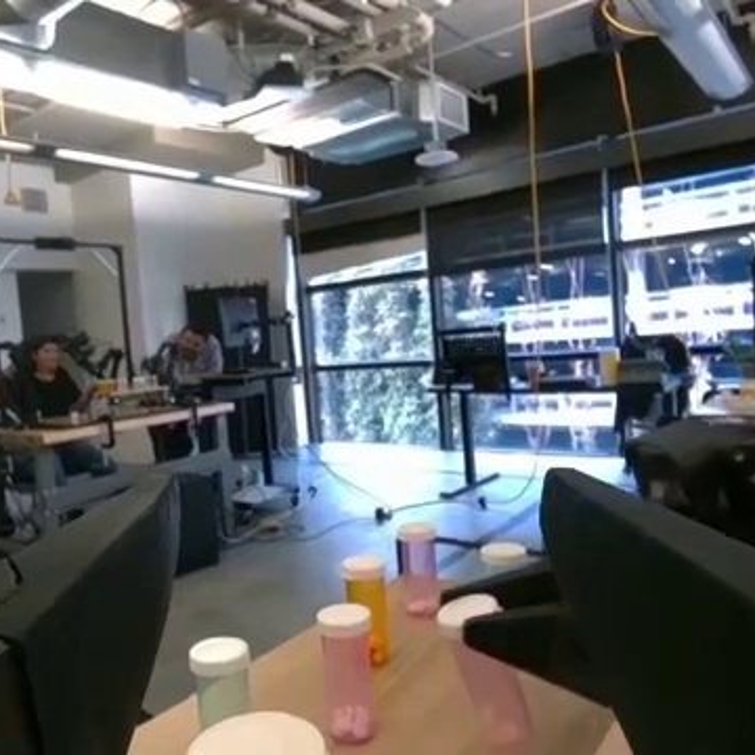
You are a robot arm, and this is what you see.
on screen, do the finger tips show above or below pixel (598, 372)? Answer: below
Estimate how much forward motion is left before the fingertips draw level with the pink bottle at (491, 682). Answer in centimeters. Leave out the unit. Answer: 14.8
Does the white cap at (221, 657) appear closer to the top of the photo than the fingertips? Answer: no
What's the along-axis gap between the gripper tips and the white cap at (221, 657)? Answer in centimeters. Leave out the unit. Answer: 14.5
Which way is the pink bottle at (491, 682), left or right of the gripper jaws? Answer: right
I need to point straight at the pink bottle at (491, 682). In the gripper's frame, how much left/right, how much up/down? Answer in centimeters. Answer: right: 7.9, down: 17.9
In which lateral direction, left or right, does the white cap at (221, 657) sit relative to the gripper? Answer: left
